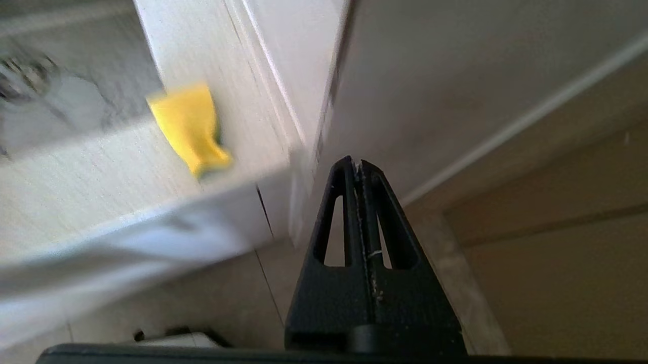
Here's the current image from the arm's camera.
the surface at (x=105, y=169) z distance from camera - 12.7 in
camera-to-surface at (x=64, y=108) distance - 23.0 in
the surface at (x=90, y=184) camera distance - 12.5 in
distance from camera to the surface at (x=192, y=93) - 13.9 in
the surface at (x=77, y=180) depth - 12.5 in
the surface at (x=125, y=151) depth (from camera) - 13.1 in
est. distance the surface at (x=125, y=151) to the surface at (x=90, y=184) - 1.8 in
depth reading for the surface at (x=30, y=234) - 11.6 in
